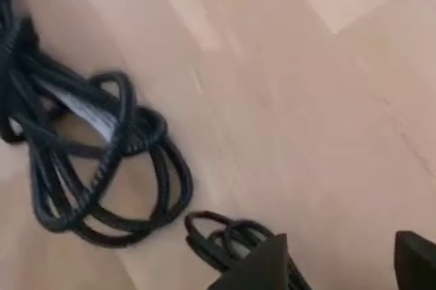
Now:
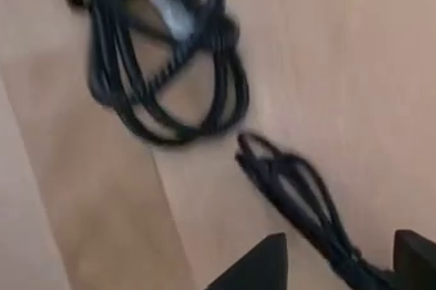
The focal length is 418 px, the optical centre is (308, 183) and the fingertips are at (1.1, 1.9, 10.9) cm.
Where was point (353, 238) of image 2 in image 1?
[314, 286]
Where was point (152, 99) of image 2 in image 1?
[97, 206]
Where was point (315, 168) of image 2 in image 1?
[269, 230]
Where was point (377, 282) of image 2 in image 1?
out of view
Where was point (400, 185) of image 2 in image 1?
[351, 227]
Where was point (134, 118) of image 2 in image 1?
[88, 228]
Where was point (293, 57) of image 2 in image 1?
[225, 134]
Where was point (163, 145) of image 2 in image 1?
[122, 245]
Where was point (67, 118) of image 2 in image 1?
[28, 241]
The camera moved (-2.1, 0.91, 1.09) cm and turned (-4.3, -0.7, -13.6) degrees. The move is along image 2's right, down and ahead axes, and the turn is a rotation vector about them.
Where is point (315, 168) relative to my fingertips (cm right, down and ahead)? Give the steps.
Same point in image 1: (269, 230)
Lens distortion: small
Corrected for the turn = (269, 230) rotated by (4.3, 0.7, 13.6) degrees = (268, 189)
Disparity in x = 268 - 315 = -47 px
Pixels from centre = 268 - 308 = -40 px
Depth = (focal length * move right - pixels from centre * move ahead) / disparity = (418 * (-2.1) - (-40) * 1.09) / (-47) = (-877.8 - (-43.6)) / (-47) = -834.2 / (-47) = 17.7 cm
Right of the camera = (x - centre x) * depth / focal length = (315 - 308) * 17.7 / 418 = 0.3 cm
Down from the camera = (y - centre y) * depth / focal length = (168 - 183) * 17.7 / 418 = -0.6 cm
From the fingertips = (right, down, depth) - fingertips = (0.3, -0.6, 17.7) - (1.1, 1.9, 10.9) = (-0.8, -2.5, 6.8) cm
Between the fingers? no
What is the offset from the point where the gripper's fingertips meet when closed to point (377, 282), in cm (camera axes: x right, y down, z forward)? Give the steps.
Same point in image 1: out of view, so can't triangulate
Depth ~ 16.8 cm
Right of the camera = (x - centre x) * depth / focal length = (377 - 308) * 16.8 / 418 = 2.8 cm
Down from the camera = (y - centre y) * depth / focal length = (282 - 183) * 16.8 / 418 = 4.0 cm
From the fingertips = (right, down, depth) - fingertips = (2.8, 4.0, 16.8) - (1.1, 1.9, 10.9) = (1.7, 2.1, 5.9) cm
Between the fingers? no
